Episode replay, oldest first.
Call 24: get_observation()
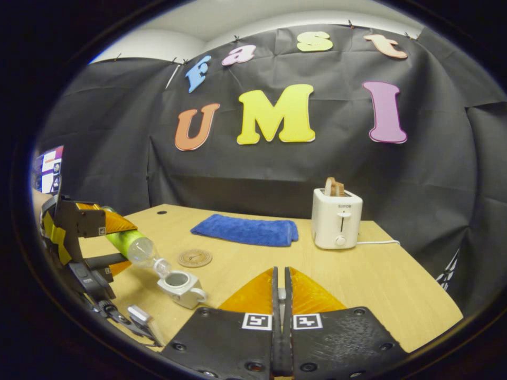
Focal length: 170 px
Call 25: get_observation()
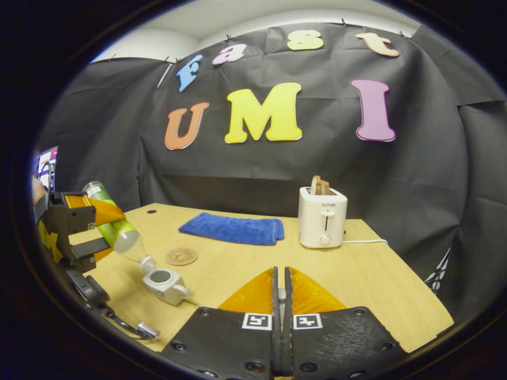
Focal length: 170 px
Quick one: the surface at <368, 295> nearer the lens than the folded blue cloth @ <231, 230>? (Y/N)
Y

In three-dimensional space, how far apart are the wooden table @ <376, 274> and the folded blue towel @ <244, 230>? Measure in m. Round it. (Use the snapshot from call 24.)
approx 0.45 m

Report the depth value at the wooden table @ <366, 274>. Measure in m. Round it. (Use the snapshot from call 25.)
0.28 m, roughly.

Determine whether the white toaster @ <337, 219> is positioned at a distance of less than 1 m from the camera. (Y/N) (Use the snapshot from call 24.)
Y

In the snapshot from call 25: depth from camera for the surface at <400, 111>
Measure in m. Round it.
Approximately 0.43 m.

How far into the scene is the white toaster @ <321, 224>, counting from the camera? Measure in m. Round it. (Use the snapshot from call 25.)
Estimated at 0.43 m.

